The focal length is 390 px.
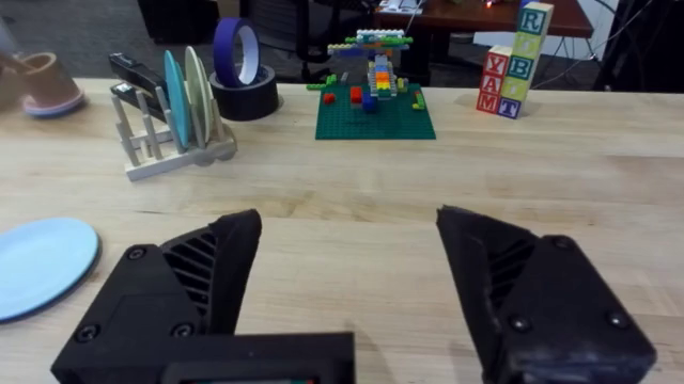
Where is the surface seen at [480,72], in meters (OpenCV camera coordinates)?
(0.887, -0.762, 2.596)

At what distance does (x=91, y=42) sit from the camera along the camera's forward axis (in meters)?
3.248

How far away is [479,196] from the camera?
0.427 metres

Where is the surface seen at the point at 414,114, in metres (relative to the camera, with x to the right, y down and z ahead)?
(0.096, -0.103, 0.559)

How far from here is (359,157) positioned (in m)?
0.486

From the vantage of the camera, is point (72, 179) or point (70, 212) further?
point (72, 179)

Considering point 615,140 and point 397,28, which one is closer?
point 615,140

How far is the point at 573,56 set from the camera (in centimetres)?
267.1

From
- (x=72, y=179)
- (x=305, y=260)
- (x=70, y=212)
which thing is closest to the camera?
(x=305, y=260)

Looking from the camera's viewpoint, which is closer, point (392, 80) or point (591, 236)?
point (591, 236)

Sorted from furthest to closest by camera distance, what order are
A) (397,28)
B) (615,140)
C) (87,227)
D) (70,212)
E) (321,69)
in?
(321,69) > (397,28) > (615,140) > (70,212) > (87,227)

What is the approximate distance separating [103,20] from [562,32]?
13.103 feet

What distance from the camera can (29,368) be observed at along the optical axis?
0.286m

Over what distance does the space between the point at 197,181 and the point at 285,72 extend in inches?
84.93

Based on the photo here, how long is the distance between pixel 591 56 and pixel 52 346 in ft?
10.359

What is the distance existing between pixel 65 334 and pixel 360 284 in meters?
0.237

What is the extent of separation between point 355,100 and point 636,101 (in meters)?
0.426

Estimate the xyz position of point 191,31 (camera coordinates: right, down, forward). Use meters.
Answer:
(-1.245, -1.250, 3.141)

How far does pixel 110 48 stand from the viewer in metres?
3.119

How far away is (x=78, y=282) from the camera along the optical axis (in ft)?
1.128

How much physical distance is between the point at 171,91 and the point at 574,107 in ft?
1.828

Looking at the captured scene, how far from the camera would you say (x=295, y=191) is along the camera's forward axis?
436 mm

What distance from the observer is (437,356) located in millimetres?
290
